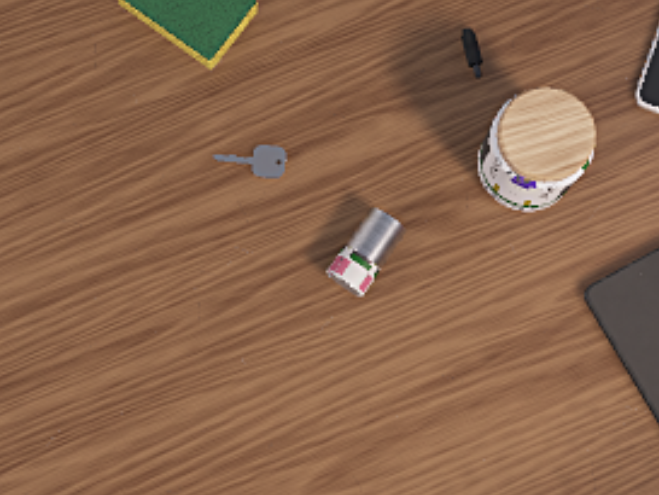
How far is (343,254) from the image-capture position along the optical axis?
3.528ft

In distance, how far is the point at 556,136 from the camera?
1.02 metres

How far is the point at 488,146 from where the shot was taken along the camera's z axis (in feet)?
3.44

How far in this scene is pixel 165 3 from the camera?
3.631 ft

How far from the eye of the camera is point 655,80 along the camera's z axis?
3.693 ft

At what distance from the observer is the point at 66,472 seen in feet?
3.51

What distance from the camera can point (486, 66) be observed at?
1133 mm
